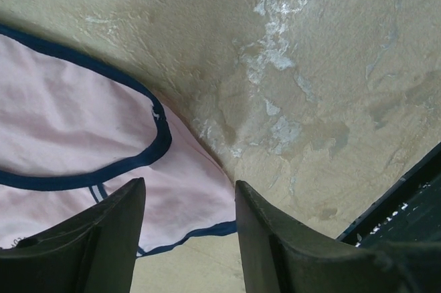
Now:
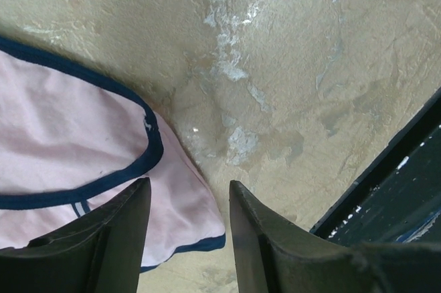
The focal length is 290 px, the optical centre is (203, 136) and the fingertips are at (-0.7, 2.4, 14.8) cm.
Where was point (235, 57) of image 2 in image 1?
[283, 45]
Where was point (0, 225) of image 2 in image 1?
[26, 203]
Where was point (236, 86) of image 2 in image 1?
[282, 75]
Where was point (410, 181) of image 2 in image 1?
out of view
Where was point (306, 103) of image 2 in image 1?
[354, 94]
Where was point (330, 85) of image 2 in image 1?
[381, 75]
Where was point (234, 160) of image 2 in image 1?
[276, 149]
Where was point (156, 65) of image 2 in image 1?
[205, 53]
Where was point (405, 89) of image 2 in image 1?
out of view
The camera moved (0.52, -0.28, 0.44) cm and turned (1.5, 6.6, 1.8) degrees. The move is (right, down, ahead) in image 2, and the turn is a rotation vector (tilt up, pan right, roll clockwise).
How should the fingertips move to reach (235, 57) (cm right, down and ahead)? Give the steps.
Match in image 1: (283, 45)
Lens distortion: small
Corrected for the turn = (283, 45) rotated by (-1.5, -6.6, -1.8) degrees = (245, 53)
Disparity in x = 245 - 235 = 10 px
Pixels from centre = 245 - 203 = 42 px
Depth = (focal length * move right - pixels from centre * move ahead) / disparity = (290 * 0.52 - 42 * 0.44) / 10 = (150.8 - 18.48) / 10 = 132.32 / 10 = 13.2 cm
Right of the camera = (x - centre x) * depth / focal length = (235 - 203) * 13.2 / 290 = 1.5 cm
Down from the camera = (y - centre y) * depth / focal length = (57 - 136) * 13.2 / 290 = -3.6 cm
Offset = (right, down, depth) - fingertips = (1.5, -3.6, 13.2) - (-0.7, 2.4, 14.8) = (2.2, -6.0, -1.6) cm
Would the fingertips close on that exact spot? no
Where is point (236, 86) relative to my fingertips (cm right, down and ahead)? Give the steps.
Match in image 1: (282, 75)
Lens distortion: small
Corrected for the turn = (282, 75) rotated by (-1.5, -6.6, -1.8) degrees = (245, 82)
Disparity in x = 245 - 236 = 9 px, too small to triangulate
Estimated depth: about 14.1 cm
Right of the camera = (x - centre x) * depth / focal length = (236 - 203) * 14.1 / 290 = 1.6 cm
Down from the camera = (y - centre y) * depth / focal length = (86 - 136) * 14.1 / 290 = -2.4 cm
Offset = (right, down, depth) - fingertips = (1.6, -2.4, 14.1) - (-0.7, 2.4, 14.8) = (2.3, -4.8, -0.7) cm
Would the fingertips close on that exact spot? no
